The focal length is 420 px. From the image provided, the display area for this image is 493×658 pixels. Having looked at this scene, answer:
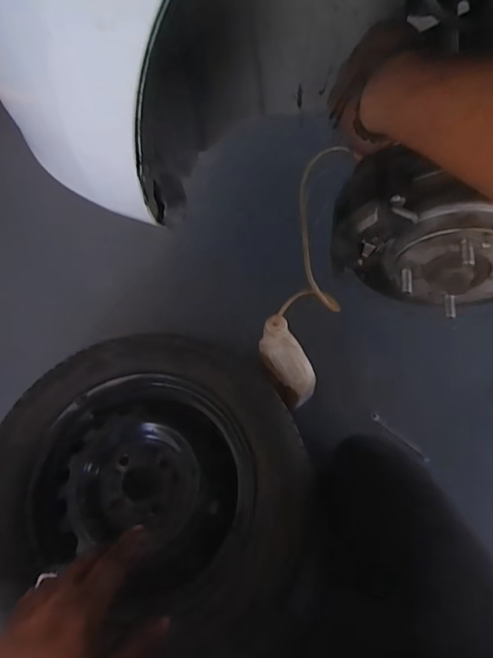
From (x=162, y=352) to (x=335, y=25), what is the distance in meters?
0.607

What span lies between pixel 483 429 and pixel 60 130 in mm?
950

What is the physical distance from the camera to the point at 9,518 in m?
0.678

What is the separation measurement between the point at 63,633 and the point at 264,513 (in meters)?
0.458

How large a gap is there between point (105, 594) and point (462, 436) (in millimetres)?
832

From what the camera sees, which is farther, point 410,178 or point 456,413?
point 456,413

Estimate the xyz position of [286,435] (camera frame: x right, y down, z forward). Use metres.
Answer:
(0.069, 0.188, 0.756)

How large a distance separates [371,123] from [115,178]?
12.89 inches

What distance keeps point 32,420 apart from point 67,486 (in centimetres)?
13.8

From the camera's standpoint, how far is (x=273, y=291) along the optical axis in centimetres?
93.0

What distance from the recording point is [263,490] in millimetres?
708

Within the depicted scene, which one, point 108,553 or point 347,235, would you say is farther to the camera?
point 347,235

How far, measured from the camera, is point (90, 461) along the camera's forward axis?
2.389 feet

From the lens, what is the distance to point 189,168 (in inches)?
21.98

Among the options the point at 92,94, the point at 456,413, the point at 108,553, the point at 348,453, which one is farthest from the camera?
the point at 456,413

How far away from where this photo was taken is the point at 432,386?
0.954 metres

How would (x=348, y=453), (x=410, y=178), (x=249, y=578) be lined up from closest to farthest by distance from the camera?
(x=410, y=178), (x=249, y=578), (x=348, y=453)

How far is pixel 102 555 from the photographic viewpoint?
32.8cm

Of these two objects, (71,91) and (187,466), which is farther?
(187,466)

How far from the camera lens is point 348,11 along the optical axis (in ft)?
1.671

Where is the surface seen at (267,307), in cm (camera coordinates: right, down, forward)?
(4.4, -5.0, 93.0)

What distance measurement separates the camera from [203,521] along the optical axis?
0.713 m

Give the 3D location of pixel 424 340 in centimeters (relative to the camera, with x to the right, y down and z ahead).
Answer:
(40.0, 2.4, 97.1)
